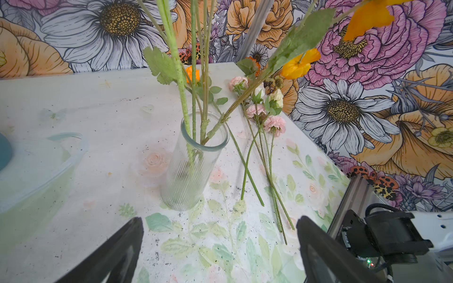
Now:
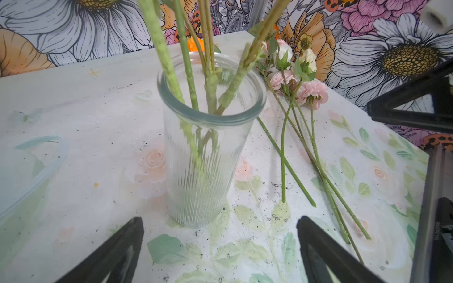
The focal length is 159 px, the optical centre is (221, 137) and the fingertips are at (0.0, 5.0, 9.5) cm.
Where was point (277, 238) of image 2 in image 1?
[234, 224]
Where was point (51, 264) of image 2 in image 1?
[79, 224]
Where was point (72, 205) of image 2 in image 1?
[92, 186]
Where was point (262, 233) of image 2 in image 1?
[225, 219]
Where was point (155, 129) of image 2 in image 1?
[154, 137]
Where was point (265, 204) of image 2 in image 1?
[229, 200]
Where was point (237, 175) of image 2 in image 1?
[213, 178]
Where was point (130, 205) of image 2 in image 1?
[134, 191]
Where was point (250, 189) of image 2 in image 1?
[220, 189]
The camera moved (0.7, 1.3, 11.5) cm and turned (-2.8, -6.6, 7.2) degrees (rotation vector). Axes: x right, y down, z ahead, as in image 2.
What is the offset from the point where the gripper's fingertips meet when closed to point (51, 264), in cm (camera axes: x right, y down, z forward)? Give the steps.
In image 1: (79, 224)
Lens distortion: small
Without the rotation = (79, 224) rotated by (2.8, 6.6, -7.2) degrees = (122, 222)
Parallax in x = 122 - 51 = 71 px
Pixels from centre = 122 - 221 = -99 px
Depth = (focal length × move right - pixels from centre × move ahead) / parallax = (159 × 0.7 - (-99) × 11.5) / 71 = (111.3 - (-1138.5)) / 71 = 1249.8 / 71 = 17.6 cm
Right of the camera ≈ -18.8 cm
Down from the camera ≈ 13.3 cm
From the fingertips = (right, down, depth) - fingertips = (-18.8, 13.3, 17.6) - (0.0, 5.0, 9.5) = (-18.8, 8.3, 8.1) cm
Would closing now pinch that exact spot? no
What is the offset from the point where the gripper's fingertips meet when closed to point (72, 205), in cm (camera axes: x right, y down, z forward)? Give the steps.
In image 1: (92, 186)
Lens distortion: small
Without the rotation = (92, 186) rotated by (2.8, 6.6, -7.2) degrees = (127, 187)
Parallax in x = 127 - 72 = 55 px
Pixels from centre = 127 - 221 = -94 px
Depth = (focal length × move right - pixels from centre × move ahead) / parallax = (159 × 0.7 - (-94) × 11.5) / 55 = (111.3 - (-1081)) / 55 = 1192.3 / 55 = 21.7 cm
Right of the camera ≈ -20.4 cm
Down from the camera ≈ 8.8 cm
From the fingertips = (right, down, depth) - fingertips = (-20.4, 8.8, 21.7) - (0.0, 5.0, 9.5) = (-20.4, 3.8, 12.2) cm
Would closing now pinch that exact spot? no
